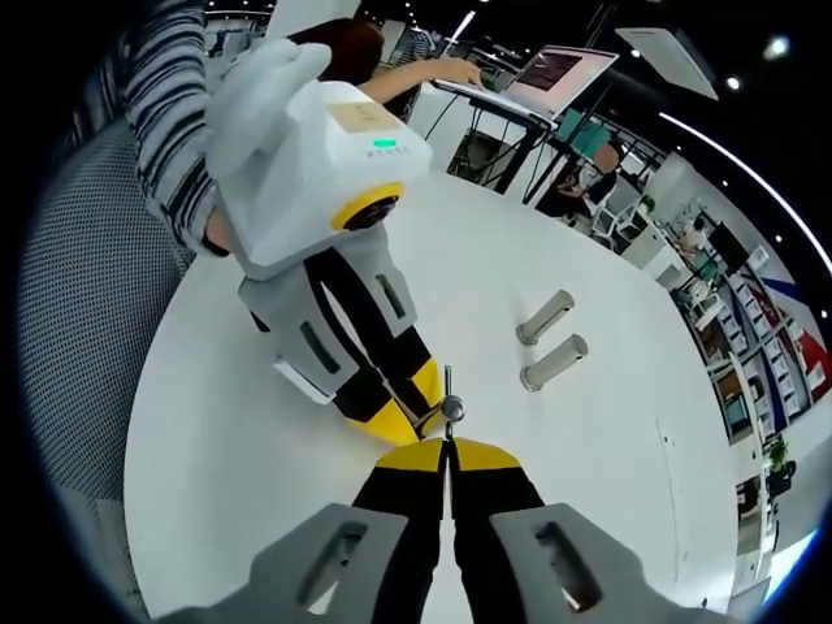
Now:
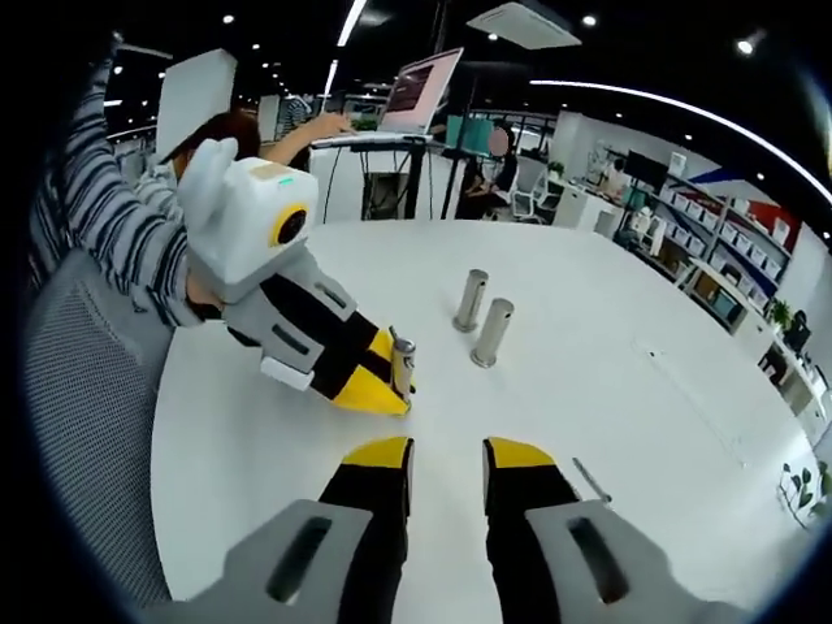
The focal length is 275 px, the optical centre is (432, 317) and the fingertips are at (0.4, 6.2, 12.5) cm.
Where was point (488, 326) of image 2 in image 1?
[554, 356]
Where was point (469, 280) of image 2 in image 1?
[554, 299]
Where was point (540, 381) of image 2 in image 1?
[571, 426]
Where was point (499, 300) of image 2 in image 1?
[577, 337]
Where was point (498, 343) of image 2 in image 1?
[554, 376]
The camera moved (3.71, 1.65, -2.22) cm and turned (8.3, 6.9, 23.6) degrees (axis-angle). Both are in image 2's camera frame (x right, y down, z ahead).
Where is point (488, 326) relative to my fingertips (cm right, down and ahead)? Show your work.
Same point in image 1: (554, 356)
Lens distortion: too large to triangulate
Depth ≈ 23.5 cm
Right of the camera = (x − centre x) × depth / focal length = (488 − 432) × 23.5 / 275 = 4.8 cm
Down from the camera = (y − centre y) × depth / focal length = (326 − 317) × 23.5 / 275 = 0.8 cm
Offset = (right, down, depth) − fingertips = (4.8, 0.8, 23.5) − (0.4, 6.2, 12.5) = (4.4, -5.4, 11.0) cm
Between the fingers? no
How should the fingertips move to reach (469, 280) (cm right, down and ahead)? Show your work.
Same point in image 1: (554, 299)
Lens distortion: too large to triangulate
Depth ≈ 26.5 cm
Right of the camera = (x − centre x) × depth / focal length = (469 − 432) × 26.5 / 275 = 3.6 cm
Down from the camera = (y − centre y) × depth / focal length = (280 − 317) × 26.5 / 275 = -3.6 cm
Offset = (right, down, depth) − fingertips = (3.6, -3.6, 26.5) − (0.4, 6.2, 12.5) = (3.2, -9.8, 14.0) cm
Between the fingers? no
